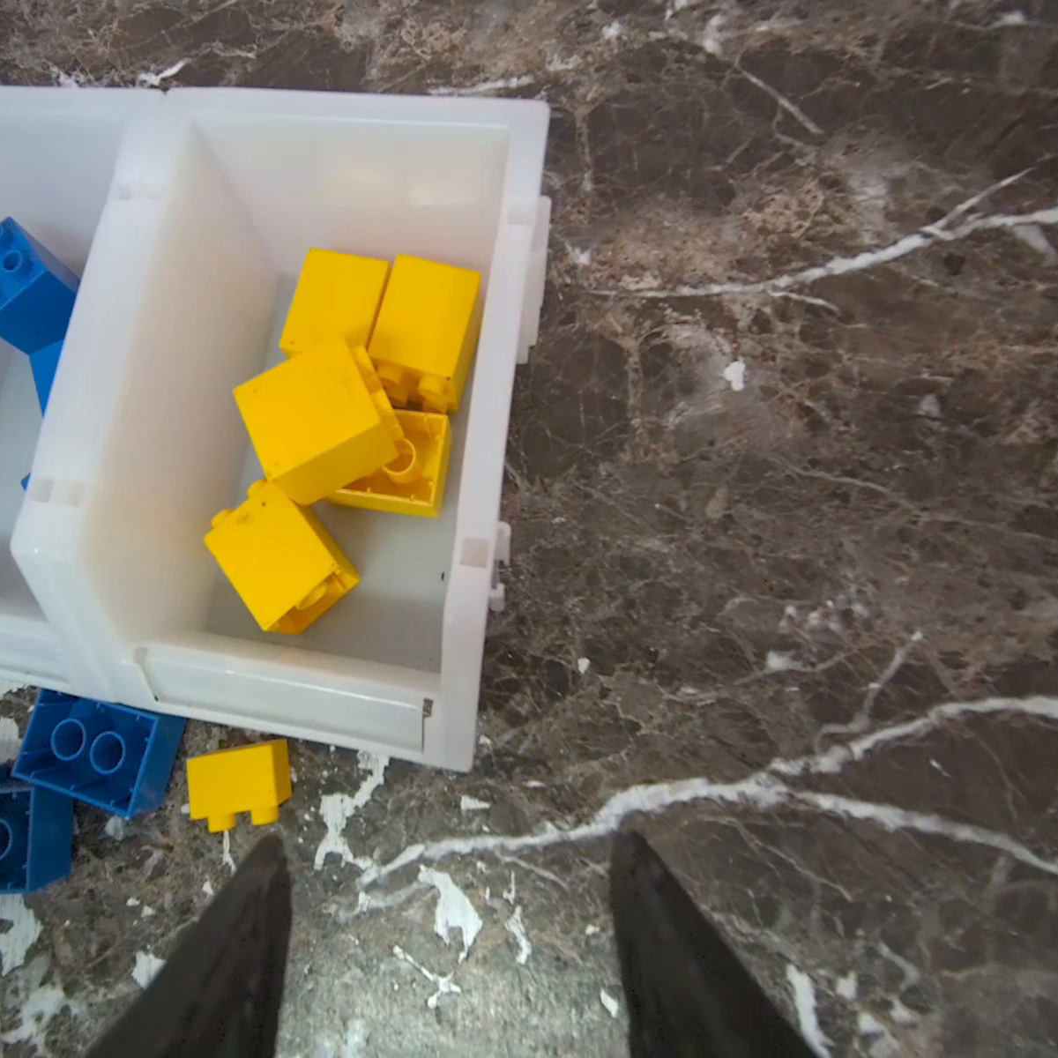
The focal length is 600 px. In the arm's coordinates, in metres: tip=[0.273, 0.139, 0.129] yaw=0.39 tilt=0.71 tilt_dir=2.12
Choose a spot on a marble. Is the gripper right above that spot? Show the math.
Marble: pixel (894, 641)
Where the gripper would land: (487, 762)
Gap right in the picture ≈ 0.140 m
Gap up in the picture ≈ 0.038 m
Picture right, in the arm's axes = (cos(yaw), sin(yaw)) = (cos(0.39), sin(0.39)) = (0.925, 0.380)
Picture up, in the arm's axes = (-sin(yaw), cos(yaw)) = (-0.380, 0.925)
Move = gap right × picture right + gap up × picture up = 0.140 × (0.925, 0.380) + 0.038 × (-0.380, 0.925) = (0.115, 0.088) m
New position = tip + move = (0.273, 0.139) + (0.115, 0.088) = (0.388, 0.227) m
Length of the move = √(0.115² + 0.088²) = 0.145 m
Lined up (within 0.02 m)? 0.145 ≥ 0.02, so no
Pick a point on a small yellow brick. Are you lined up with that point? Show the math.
Small yellow brick: pixel (424, 339)
Where the gripper would land: (487, 762)
Gap right in the picture ≈ -0.016 m
Gap up in the picture ≈ 0.135 m
Picture right, in the arm's axes = (cos(yaw), sin(yaw)) = (cos(0.39), sin(0.39)) = (0.925, 0.380)
Picture up, in the arm's axes = (-sin(yaw), cos(yaw)) = (-0.380, 0.925)
Move = gap right × picture right + gap up × picture up = -0.016 × (0.925, 0.380) + 0.135 × (-0.380, 0.925) = (-0.066, 0.119) m
New position = tip + move = (0.273, 0.139) + (-0.066, 0.119) = (0.207, 0.258) m
Length of the move = √((-0.066)² + 0.119²) = 0.136 m
Lined up (within 0.02 m)? 0.136 ≥ 0.02, so no
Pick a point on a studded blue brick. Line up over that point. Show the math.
Studded blue brick: pixel (100, 751)
Where the gripper would land: (487, 762)
Gap right in the picture ≈ -0.134 m
Gap up in the picture ≈ 0.005 m
Picture right, in the arm's axes = (cos(yaw), sin(yaw)) = (cos(0.39), sin(0.39)) = (0.925, 0.380)
Picture up, in the arm's axes = (-sin(yaw), cos(yaw)) = (-0.380, 0.925)
Move = gap right × picture right + gap up × picture up = -0.134 × (0.925, 0.380) + 0.005 × (-0.380, 0.925) = (-0.126, -0.046) m
New position = tip + move = (0.273, 0.139) + (-0.126, -0.046) = (0.147, 0.093) m
Length of the move = √((-0.126)² + (-0.046)²) = 0.134 m
Already lined up (within 0.02 m)? 0.134 ≥ 0.02, so no
